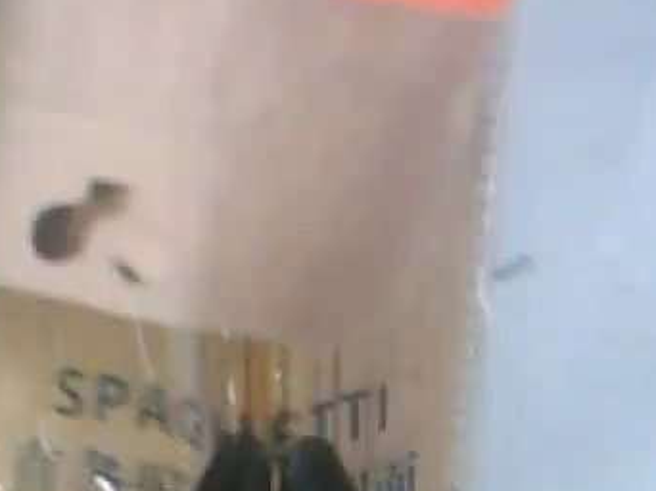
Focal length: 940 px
Any idea how far the spot at (614,447) is from the spot at (482,284), in cm? Round it. Answer in JSON. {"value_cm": 4}
The spot at (411,401) — depth, in cm? Round it. Answer in JSON. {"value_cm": 16}
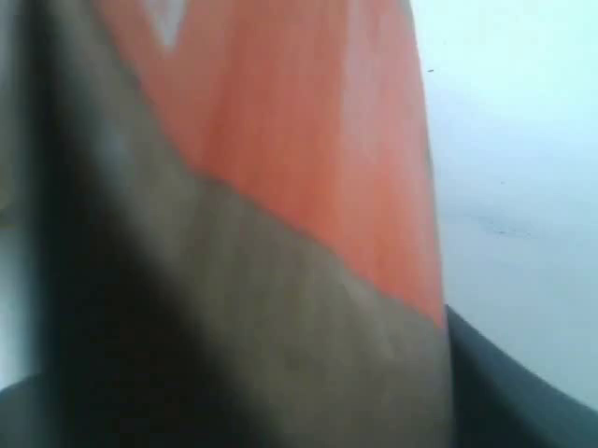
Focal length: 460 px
Any idea how far the spot at (539,293) is from the spot at (510,229), in cm? Round it. Answer in JSON. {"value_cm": 3}
The spot at (540,56) — depth, in cm? Round it. Answer in JSON. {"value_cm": 21}
